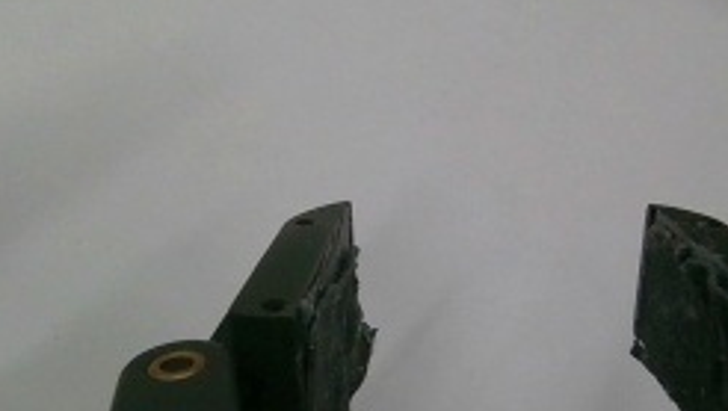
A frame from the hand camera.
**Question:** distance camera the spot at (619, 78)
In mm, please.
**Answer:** 216 mm

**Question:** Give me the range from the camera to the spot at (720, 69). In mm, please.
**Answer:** 226 mm

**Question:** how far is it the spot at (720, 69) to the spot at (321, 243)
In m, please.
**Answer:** 0.201 m

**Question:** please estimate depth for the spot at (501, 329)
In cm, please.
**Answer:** 16.0 cm

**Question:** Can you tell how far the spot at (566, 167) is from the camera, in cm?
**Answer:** 19.2 cm

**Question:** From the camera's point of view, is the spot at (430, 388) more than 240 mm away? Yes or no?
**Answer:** no

